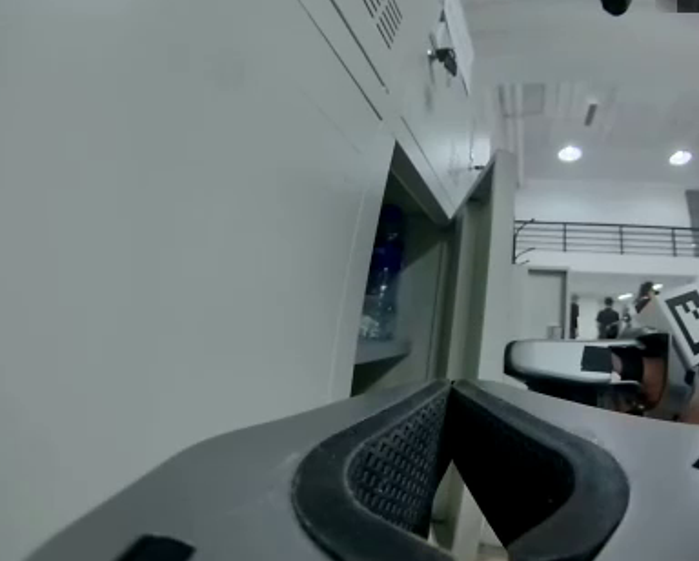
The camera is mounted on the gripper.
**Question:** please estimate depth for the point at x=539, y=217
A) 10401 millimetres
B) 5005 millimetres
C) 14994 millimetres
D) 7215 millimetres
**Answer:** B

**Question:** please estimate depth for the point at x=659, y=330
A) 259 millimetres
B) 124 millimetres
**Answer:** B

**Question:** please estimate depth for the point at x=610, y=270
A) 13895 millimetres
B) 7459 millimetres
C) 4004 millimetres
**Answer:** C

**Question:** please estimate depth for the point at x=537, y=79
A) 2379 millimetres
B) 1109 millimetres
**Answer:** B

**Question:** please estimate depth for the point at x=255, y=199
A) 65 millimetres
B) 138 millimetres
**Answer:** B

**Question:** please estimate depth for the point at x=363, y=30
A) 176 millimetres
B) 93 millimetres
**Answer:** A

